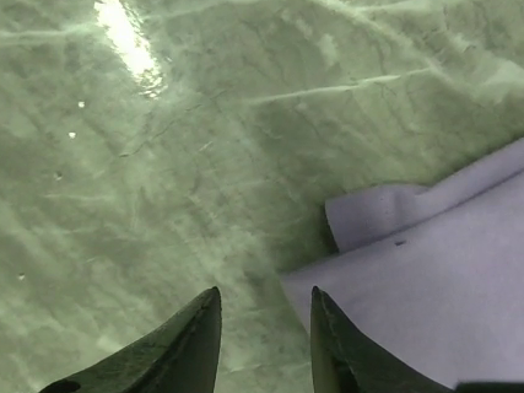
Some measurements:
The lateral move that lines the hand up with the purple cloth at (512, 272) is eight centimetres right.
From the look of it, the purple cloth is sixteen centimetres from the camera.
